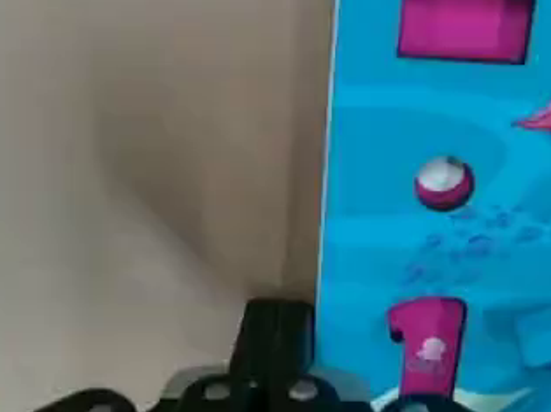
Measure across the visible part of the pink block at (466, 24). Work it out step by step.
Real span ≈ 2.4 cm
Opposite edges: (400, 20), (528, 28)
Span in the image = √((528 − 400)² + (28 − 20)²) = 128 px
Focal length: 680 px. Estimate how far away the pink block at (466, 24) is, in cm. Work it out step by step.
Depth = focal length × real span ÷ span in the image = 680 × 2.4 ÷ 128 = 12.8 cm
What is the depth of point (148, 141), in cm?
14.2
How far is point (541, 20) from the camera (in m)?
0.123
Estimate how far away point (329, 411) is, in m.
0.103
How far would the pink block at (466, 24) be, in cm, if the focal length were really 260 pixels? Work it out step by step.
Depth = focal length × real span ÷ span in the image = 260 × 2.4 ÷ 128 = 4.9 cm
